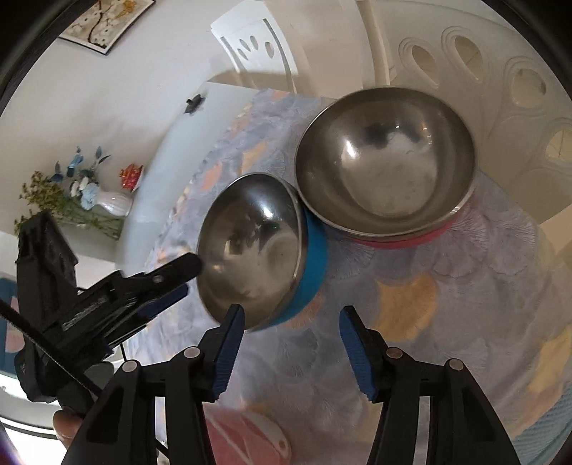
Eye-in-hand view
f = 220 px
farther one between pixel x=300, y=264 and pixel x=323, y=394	pixel x=323, y=394
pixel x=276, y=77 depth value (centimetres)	39
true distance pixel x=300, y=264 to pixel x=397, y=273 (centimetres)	8
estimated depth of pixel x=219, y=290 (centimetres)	18
